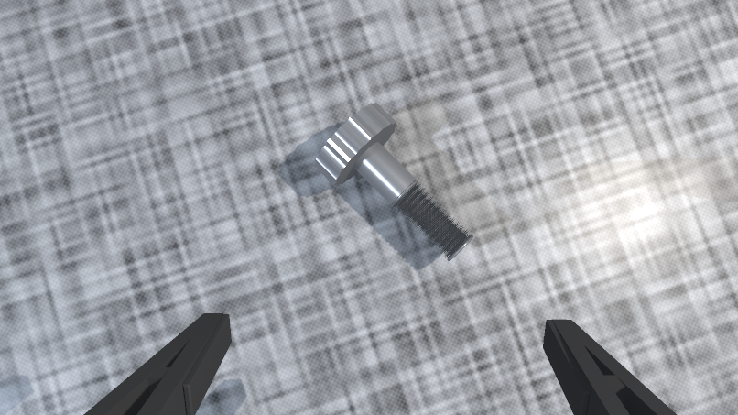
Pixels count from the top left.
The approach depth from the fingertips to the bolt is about 0.12 m.
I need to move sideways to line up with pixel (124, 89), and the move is 0.13 m to the left.
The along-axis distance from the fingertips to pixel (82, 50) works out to 0.17 m.
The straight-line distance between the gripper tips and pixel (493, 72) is 0.18 m.
